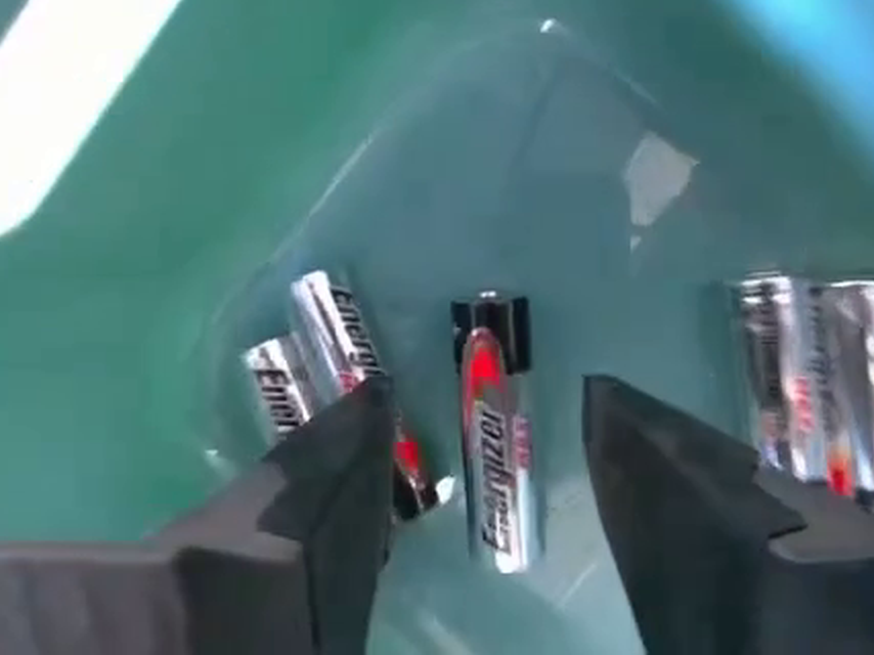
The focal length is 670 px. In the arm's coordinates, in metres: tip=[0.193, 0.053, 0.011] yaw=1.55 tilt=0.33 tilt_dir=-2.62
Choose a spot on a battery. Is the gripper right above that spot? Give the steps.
Battery: at (494, 428)
Going straight down, the gripper lands at: (504, 395)
Offset right in the image ≈ -0.002 m
Offset up in the image ≈ -0.006 m
Image right, in the arm's axes = (cos(yaw), sin(yaw)) = (cos(1.55), sin(1.55)) = (0.021, 1.000)
Image up, in the arm's axes = (-sin(yaw), cos(yaw)) = (-1.000, 0.021)
Move = offset right × image right + offset up × image up = -0.002 × (0.021, 1.000) + (-0.006) × (-1.000, 0.021) = (0.006, -0.002) m
Goal = tip + move = (0.193, 0.053) + (0.006, -0.002) = (0.199, 0.051) m
Distance to move = √(0.006² + (-0.002)²) = 0.006 m
Lined up (within 0.02 m)? 0.006 < 0.02, so yes
